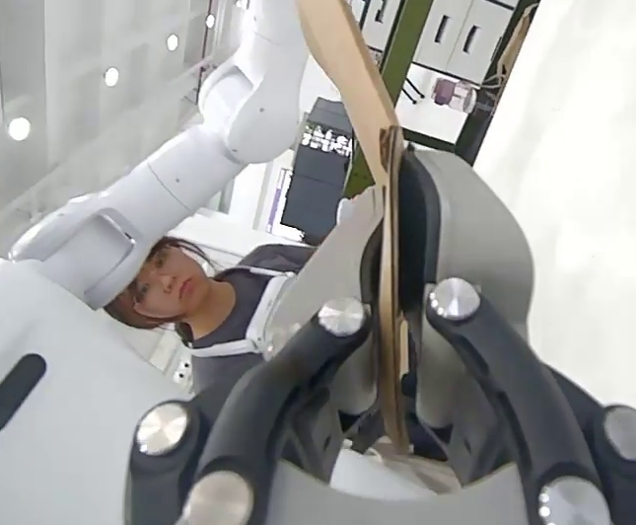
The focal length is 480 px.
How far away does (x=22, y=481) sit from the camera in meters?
0.41

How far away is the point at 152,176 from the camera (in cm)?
59.2

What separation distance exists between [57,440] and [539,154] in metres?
0.55

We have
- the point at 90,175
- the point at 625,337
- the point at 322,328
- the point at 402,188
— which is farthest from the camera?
the point at 90,175

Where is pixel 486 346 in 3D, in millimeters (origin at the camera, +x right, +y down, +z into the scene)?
(28, 14, 79)

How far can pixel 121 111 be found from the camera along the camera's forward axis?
6168 mm

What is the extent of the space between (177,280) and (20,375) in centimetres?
54.8

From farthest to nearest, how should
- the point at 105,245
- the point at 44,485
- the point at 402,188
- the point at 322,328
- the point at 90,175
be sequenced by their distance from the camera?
the point at 90,175 → the point at 105,245 → the point at 44,485 → the point at 402,188 → the point at 322,328

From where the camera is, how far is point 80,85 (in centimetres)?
537.9

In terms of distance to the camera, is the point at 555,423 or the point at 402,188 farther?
the point at 402,188

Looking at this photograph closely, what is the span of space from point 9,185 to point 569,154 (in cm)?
576.8

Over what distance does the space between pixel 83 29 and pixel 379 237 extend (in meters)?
6.10

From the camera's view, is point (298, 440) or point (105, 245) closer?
point (298, 440)

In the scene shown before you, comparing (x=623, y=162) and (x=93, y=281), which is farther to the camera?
(x=93, y=281)

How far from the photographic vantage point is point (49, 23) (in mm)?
4690

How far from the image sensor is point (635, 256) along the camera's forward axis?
12.84 inches

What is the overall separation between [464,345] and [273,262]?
101.1 centimetres

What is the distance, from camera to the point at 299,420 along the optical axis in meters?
0.08

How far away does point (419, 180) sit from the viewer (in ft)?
0.36

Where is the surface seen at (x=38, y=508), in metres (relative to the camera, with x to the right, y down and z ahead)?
(-0.206, 0.181, 0.408)

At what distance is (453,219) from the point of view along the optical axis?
3.93 inches

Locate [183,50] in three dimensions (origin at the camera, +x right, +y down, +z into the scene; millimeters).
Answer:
(-1985, -3045, 6731)

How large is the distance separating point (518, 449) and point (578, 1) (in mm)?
586
